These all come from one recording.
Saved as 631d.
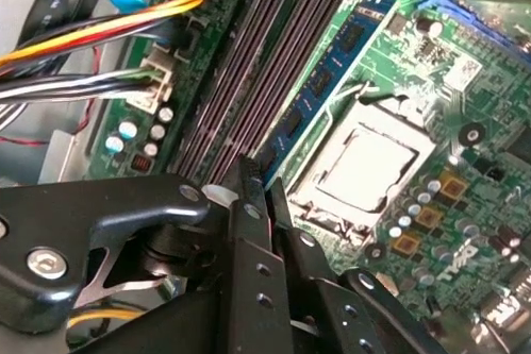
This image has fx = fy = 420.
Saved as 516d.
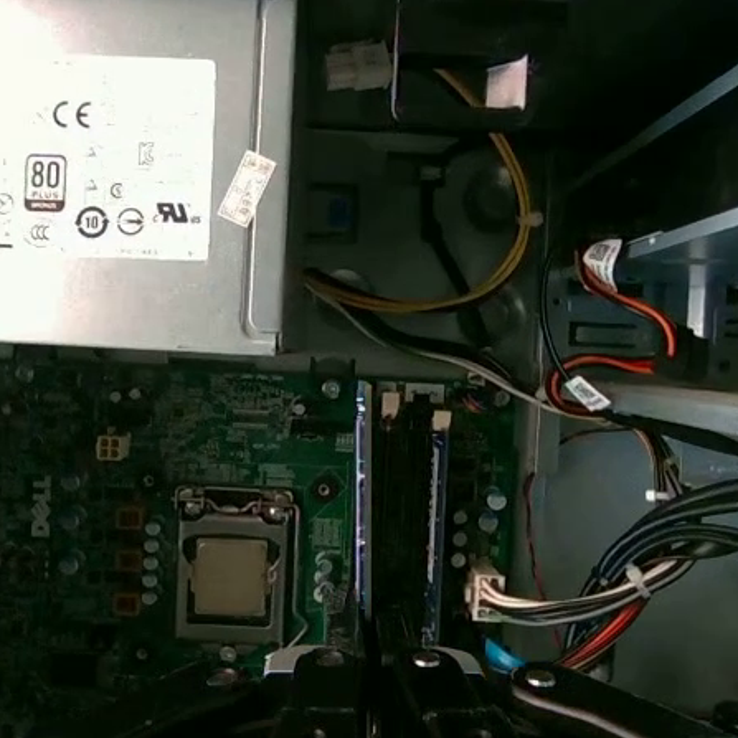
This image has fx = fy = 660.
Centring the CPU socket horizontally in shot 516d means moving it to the right.
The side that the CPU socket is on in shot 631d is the right.
